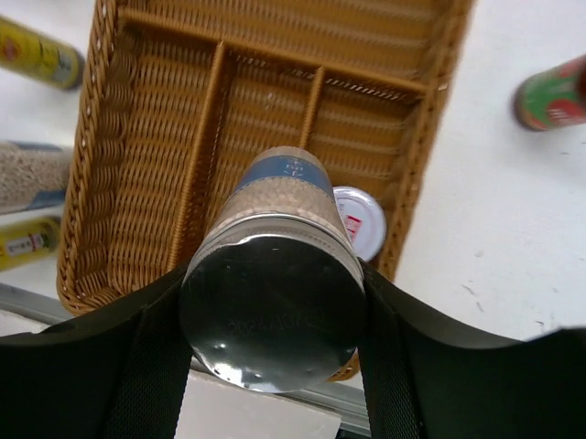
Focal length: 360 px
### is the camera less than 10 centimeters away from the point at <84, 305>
no

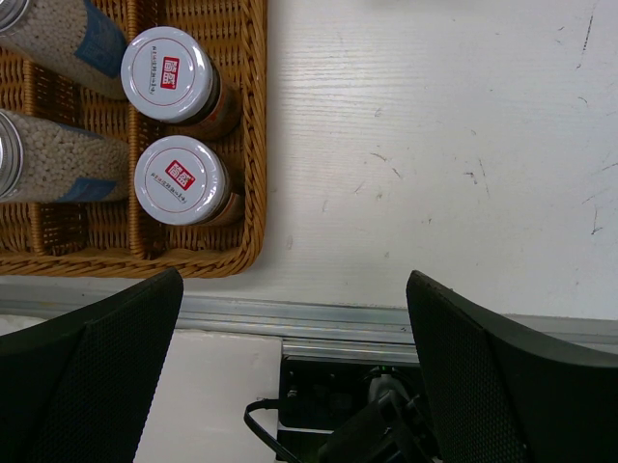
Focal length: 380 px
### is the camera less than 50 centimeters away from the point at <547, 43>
yes

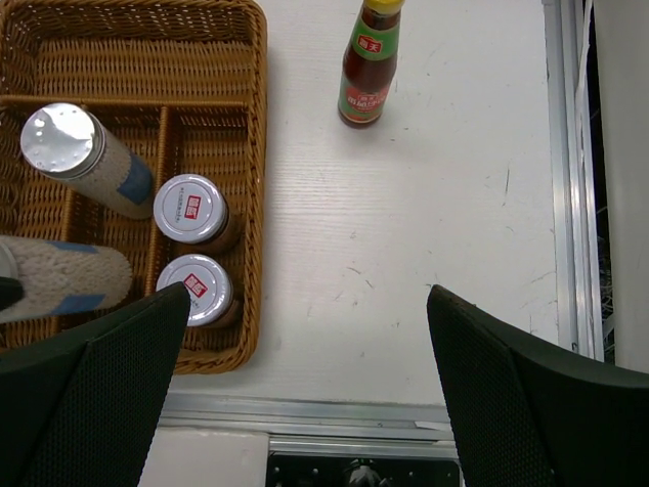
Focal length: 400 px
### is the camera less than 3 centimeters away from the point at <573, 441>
no

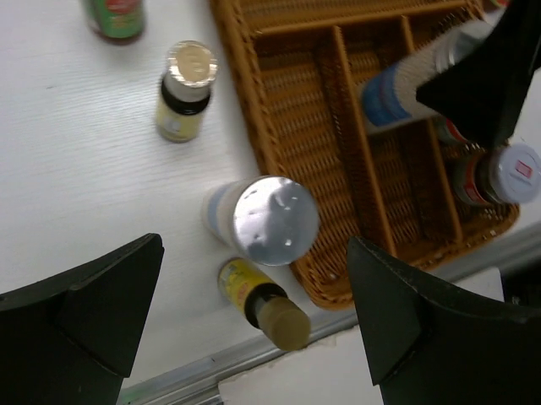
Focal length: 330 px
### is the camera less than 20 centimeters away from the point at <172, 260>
no

